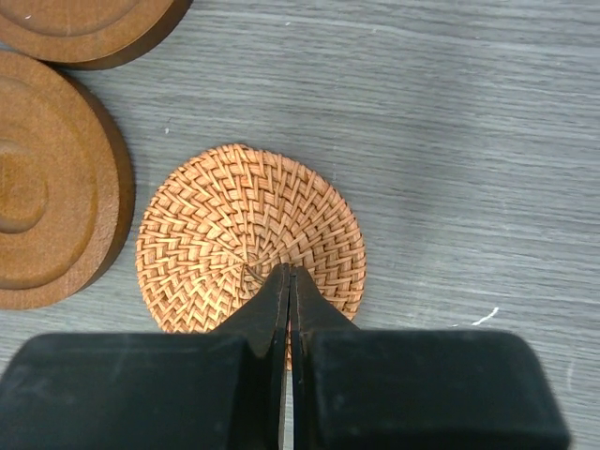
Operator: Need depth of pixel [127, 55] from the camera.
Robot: around 14.6 cm
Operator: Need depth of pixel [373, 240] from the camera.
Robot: around 15.3 cm
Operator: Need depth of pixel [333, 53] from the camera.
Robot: around 14.4 cm
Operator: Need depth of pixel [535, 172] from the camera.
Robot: around 14.3 cm
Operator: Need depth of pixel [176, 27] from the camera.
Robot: around 14.8 cm
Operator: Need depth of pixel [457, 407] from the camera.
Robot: around 3.0 cm
